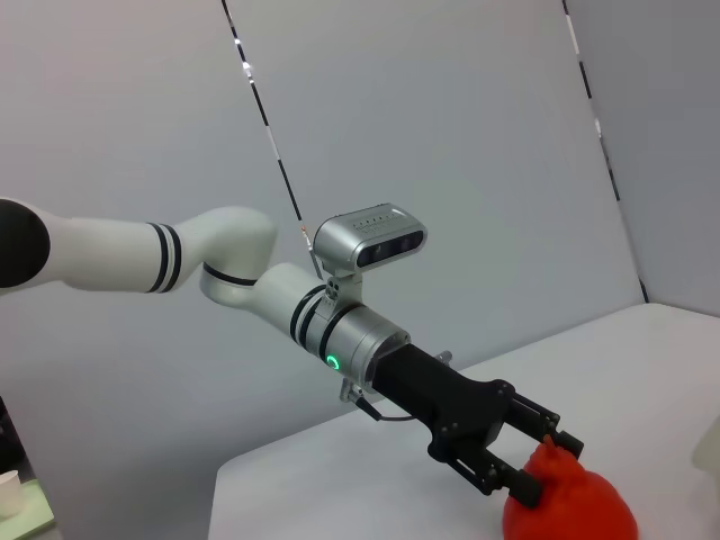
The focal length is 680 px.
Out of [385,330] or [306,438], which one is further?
[306,438]

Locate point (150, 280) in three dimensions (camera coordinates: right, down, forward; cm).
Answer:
(-17.2, 0.7, 54.3)

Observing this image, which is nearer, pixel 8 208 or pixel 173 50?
pixel 8 208

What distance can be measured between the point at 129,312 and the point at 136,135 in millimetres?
213

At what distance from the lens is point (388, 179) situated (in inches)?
34.01

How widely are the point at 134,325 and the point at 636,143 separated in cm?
64.5

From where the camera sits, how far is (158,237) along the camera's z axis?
544mm

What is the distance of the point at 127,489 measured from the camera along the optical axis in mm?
863

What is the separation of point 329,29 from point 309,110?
0.098 m

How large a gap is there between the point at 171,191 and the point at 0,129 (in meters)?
0.197

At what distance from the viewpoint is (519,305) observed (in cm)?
91.0

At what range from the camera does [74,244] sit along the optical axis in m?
0.491

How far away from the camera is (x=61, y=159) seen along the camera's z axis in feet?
2.617

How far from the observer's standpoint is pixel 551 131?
0.884 m

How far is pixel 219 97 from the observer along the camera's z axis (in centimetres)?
81.8

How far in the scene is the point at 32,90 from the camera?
78.3 cm

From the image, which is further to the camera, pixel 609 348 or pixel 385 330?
pixel 609 348

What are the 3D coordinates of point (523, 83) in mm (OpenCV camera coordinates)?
(198, -239, 870)

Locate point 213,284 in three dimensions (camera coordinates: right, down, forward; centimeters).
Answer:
(-14.1, 1.1, 62.2)

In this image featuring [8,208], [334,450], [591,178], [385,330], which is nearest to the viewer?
[8,208]

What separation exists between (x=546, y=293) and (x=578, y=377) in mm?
185

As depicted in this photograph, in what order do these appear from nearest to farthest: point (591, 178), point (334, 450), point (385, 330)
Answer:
point (385, 330) → point (334, 450) → point (591, 178)

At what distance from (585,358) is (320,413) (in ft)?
1.114
